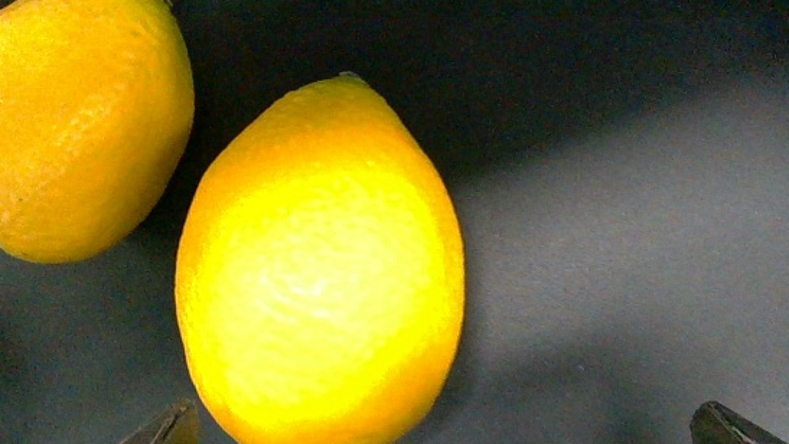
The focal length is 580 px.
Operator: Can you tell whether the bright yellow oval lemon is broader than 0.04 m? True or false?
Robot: True.
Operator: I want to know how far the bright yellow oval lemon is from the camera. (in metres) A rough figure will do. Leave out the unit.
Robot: 0.10
